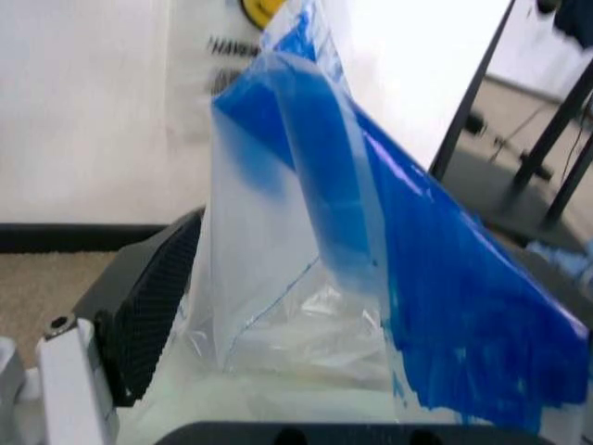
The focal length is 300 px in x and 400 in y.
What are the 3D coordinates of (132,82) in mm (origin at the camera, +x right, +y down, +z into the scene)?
(-248, -164, 455)

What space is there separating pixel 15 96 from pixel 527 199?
5.240ft

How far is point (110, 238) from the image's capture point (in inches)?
22.48

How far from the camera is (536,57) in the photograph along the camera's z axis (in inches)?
115.36

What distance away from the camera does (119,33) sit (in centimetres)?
41.9

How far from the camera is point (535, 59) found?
9.636 ft

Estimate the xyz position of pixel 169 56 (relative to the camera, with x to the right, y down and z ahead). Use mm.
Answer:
(-183, -184, 434)

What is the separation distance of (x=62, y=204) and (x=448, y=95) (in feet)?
2.636

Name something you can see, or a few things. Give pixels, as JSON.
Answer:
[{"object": "garbage bag", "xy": [371, 279]}]

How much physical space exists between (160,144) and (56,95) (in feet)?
0.481

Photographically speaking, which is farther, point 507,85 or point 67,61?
point 507,85

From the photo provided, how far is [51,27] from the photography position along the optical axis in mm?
391

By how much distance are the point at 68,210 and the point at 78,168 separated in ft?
0.237

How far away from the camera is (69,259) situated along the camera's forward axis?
1.803 feet

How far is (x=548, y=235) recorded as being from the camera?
1.110 metres

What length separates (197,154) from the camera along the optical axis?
550 millimetres

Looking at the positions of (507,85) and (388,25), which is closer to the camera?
(388,25)

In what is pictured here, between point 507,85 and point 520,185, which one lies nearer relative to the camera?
point 520,185
